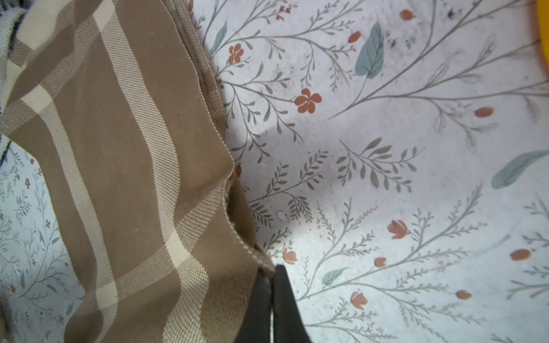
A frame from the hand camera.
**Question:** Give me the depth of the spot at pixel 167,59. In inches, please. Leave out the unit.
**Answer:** 7.0

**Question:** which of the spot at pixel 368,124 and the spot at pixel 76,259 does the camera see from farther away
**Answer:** spot at pixel 76,259

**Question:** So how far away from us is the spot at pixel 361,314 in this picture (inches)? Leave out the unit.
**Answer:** 5.6

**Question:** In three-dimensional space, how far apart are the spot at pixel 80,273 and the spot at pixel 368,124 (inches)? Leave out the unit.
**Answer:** 15.7

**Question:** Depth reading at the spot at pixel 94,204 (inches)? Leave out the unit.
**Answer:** 9.3

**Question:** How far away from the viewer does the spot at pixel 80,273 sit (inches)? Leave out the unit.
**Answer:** 10.6

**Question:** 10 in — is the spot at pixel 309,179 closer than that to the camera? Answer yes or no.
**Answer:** Yes

